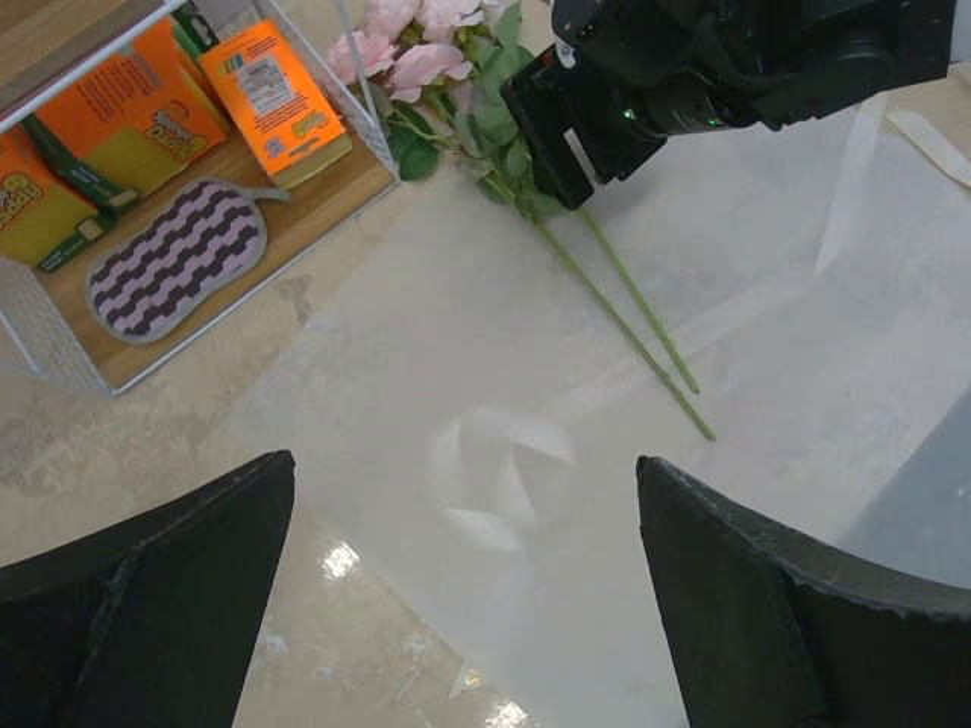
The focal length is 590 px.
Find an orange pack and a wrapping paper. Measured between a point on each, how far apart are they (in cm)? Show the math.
Orange pack: at (284, 117), depth ≈ 46.5 cm
Wrapping paper: at (466, 416), depth ≈ 47.5 cm
Gap in the image plane ≈ 27.7 cm
Depth gap = 47.5 - 46.5 = 1.0 cm
Distance = √(gap in the image plane² + depth gap²) = √(27.7² + 1.0²) = 27.7 cm
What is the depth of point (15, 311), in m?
0.431
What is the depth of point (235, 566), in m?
0.114
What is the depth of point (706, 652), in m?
0.101
